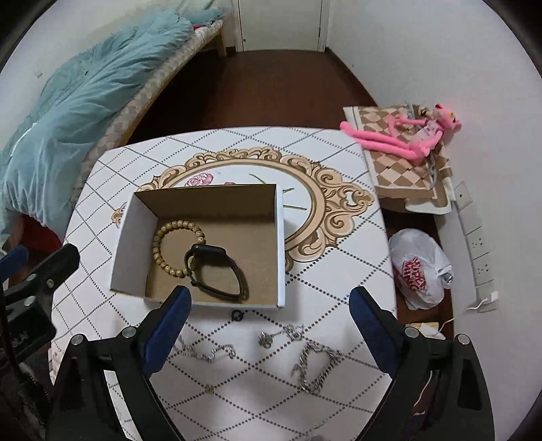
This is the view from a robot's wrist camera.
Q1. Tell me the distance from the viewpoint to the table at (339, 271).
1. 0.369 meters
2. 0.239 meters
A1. 2

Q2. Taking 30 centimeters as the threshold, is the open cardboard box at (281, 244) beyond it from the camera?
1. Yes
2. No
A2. 2

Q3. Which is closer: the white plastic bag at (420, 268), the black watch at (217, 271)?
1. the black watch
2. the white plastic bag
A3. 1

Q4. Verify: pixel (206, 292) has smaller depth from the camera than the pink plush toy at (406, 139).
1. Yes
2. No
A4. 1

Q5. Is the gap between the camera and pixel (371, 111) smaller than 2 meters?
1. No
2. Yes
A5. 2

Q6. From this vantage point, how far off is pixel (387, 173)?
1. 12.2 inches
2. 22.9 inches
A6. 2

